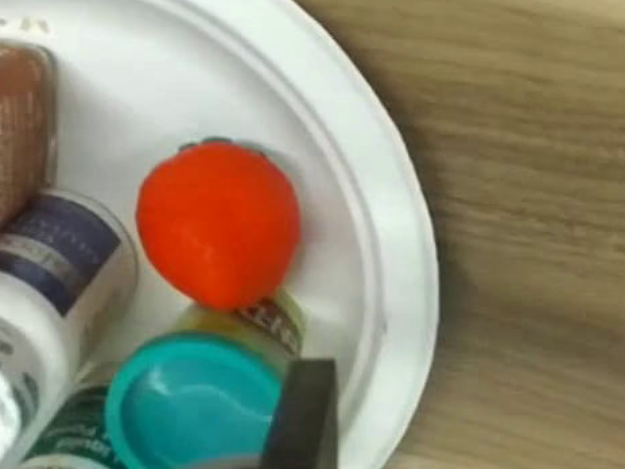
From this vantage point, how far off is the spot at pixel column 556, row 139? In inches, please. 10.9
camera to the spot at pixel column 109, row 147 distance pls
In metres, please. 0.296
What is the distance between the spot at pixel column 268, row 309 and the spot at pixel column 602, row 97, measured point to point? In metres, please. 0.112
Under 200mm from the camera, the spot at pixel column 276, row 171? no
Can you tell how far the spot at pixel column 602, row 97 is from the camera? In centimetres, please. 27.0
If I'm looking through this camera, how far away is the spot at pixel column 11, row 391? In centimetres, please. 23.4
